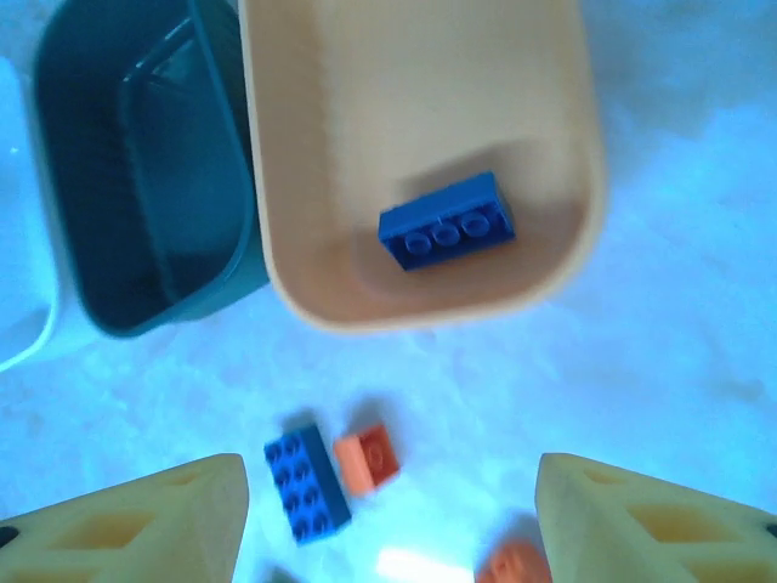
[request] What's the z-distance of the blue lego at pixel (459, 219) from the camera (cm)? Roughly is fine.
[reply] 24 cm
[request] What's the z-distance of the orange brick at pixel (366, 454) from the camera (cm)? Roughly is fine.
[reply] 26 cm
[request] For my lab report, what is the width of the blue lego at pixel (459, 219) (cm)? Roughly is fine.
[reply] 4 cm
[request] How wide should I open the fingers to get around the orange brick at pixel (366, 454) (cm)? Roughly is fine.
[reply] 3 cm
